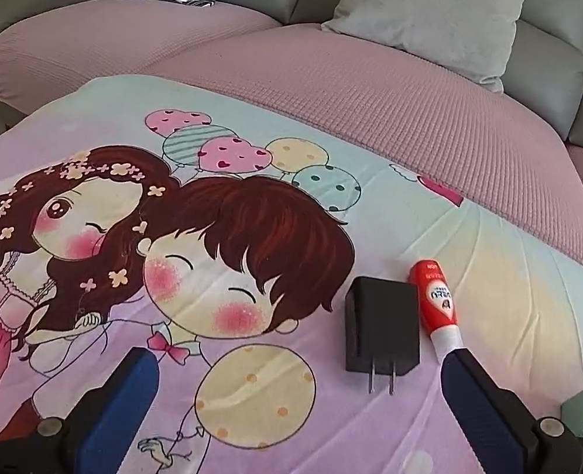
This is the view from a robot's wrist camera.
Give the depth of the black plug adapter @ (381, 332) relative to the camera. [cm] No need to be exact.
Roughly 19 cm

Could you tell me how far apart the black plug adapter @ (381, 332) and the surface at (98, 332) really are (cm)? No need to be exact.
Roughly 17 cm

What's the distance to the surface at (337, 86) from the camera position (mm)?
Roughly 479 mm

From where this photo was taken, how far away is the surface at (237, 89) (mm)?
Roughly 444 mm

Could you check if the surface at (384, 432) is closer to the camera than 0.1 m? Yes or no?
No

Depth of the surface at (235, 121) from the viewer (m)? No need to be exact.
Roughly 0.36 m

